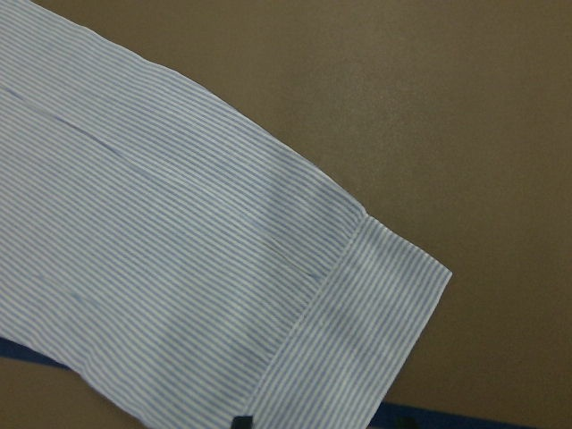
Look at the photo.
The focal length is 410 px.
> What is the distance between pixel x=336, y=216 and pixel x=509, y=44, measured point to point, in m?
around 0.124 m
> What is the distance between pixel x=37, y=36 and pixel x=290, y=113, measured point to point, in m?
around 0.155 m
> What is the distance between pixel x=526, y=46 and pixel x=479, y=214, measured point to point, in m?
around 0.091 m
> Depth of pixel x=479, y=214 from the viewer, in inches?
around 7.1 in
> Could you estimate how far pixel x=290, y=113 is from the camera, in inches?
around 8.0 in
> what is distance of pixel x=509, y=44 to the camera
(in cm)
around 20.4 cm
